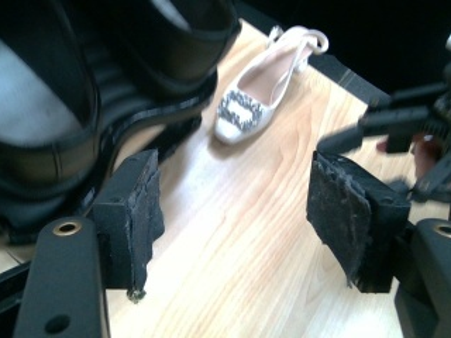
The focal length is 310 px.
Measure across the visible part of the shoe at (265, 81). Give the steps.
Physical span ~ 6.9 cm
Endpoints: (245, 66), (283, 96)
Span in the image = sqrt((283 - 245)**2 + (96 - 66)**2) = 48 px
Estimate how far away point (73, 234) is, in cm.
6.7
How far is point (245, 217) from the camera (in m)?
0.37
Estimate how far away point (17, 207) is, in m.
0.20
